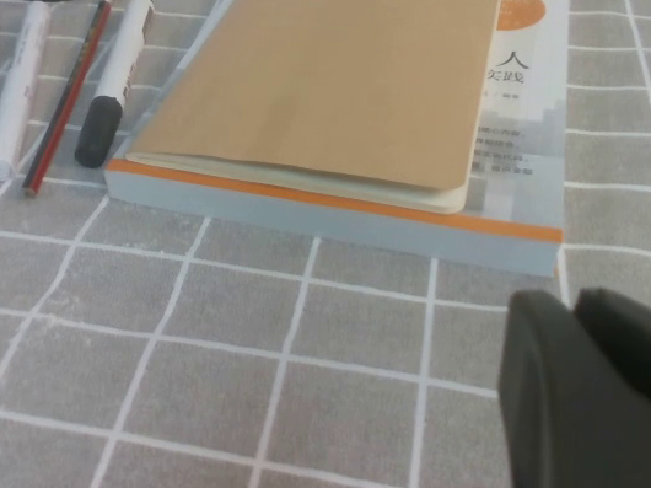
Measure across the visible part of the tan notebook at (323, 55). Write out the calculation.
Real size ≈ 13.5 cm
Opposite edges: (210, 38), (483, 81)
Size in pixels = sqrt((483 - 210)^2 + (81 - 38)^2) = 276 px
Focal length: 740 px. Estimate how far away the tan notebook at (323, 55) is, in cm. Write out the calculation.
Distance from the camera = focal length * real size / size in pixels = 740 * 13.5 / 276 = 36.2 cm
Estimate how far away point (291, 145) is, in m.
0.303
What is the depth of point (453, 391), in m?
0.249
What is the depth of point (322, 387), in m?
0.251
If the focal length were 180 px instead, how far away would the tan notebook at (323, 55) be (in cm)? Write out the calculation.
Distance from the camera = focal length * real size / size in pixels = 180 * 13.5 / 276 = 8.8 cm
